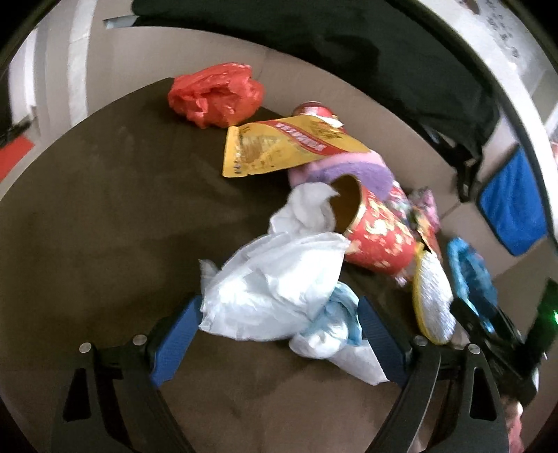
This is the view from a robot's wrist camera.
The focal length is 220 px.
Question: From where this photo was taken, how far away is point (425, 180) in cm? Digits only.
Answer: 31.8

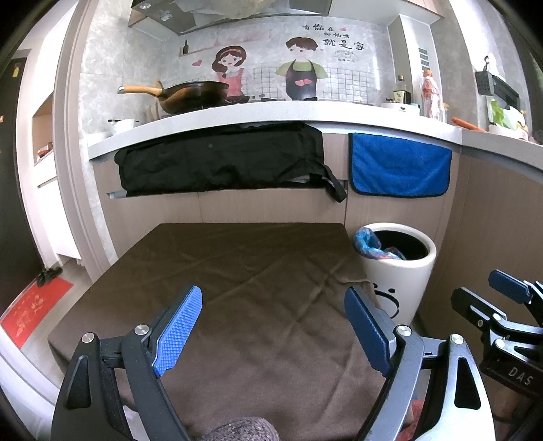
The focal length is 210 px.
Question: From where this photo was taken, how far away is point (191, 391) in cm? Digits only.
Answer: 17.5

